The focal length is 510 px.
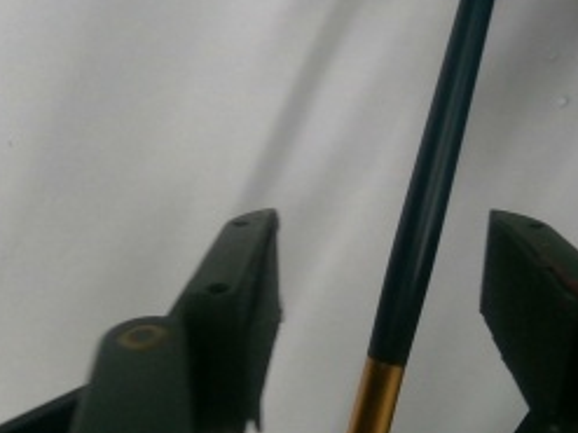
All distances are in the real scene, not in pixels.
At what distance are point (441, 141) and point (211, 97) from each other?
96 millimetres

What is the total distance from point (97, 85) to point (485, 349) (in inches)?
6.33

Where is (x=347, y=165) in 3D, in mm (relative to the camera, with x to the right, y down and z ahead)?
(19, -17, 166)

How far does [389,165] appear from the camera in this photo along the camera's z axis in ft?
0.542

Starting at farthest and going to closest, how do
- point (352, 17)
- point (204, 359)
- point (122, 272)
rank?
point (122, 272), point (352, 17), point (204, 359)

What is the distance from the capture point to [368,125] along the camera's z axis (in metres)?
0.162

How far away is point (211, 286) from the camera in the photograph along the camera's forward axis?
0.248 ft

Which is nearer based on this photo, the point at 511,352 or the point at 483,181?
the point at 511,352

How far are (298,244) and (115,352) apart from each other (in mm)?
109

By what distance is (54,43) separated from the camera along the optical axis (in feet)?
0.514

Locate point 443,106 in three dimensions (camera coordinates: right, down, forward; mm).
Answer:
(25, -18, 82)

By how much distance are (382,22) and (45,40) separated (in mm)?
100

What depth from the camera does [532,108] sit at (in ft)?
0.525

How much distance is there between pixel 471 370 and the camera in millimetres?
186

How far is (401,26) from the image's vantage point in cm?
15.4

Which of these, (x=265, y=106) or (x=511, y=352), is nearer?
(x=511, y=352)

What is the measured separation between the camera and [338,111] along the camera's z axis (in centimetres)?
16.1

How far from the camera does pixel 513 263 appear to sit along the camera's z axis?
0.086m

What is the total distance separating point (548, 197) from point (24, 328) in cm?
18.6

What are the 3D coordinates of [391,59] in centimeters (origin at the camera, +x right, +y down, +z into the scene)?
(3.2, -4.9, 15.7)

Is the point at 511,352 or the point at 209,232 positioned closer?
the point at 511,352

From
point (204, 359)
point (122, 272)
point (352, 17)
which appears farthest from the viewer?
point (122, 272)
